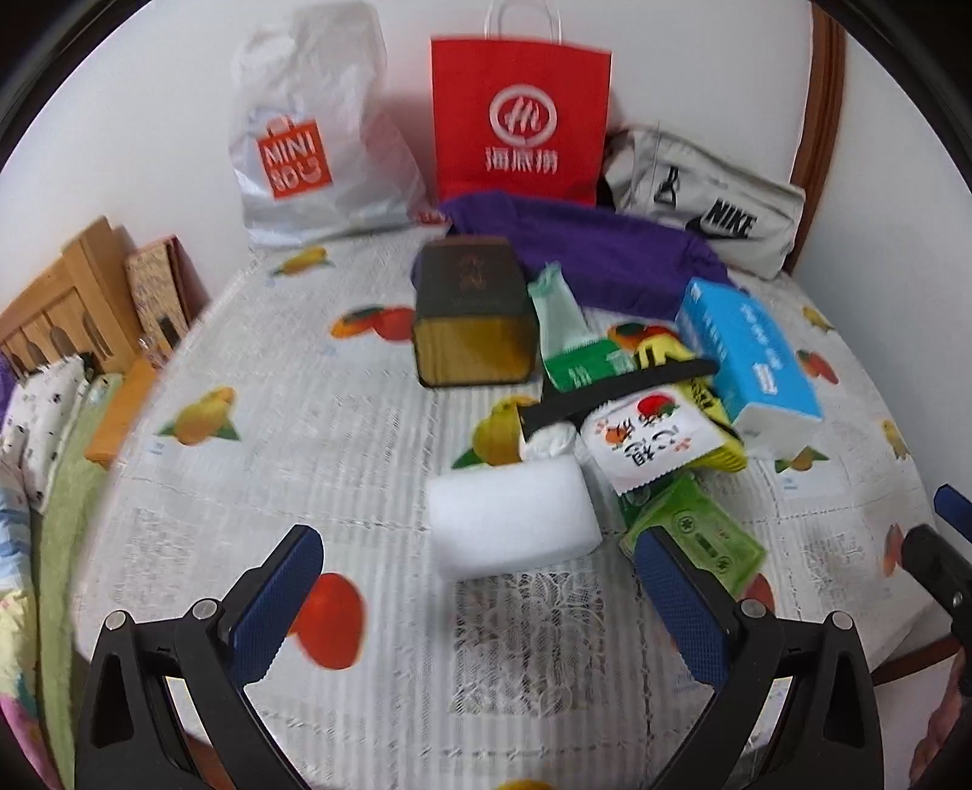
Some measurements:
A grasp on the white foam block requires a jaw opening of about 2.1 inches.
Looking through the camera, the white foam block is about 6.7 inches away.
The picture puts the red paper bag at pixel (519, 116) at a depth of 13.9 inches.
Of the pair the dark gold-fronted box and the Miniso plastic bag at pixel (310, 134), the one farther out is the Miniso plastic bag.
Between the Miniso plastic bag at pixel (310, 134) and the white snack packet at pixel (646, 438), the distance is 17.0 inches.
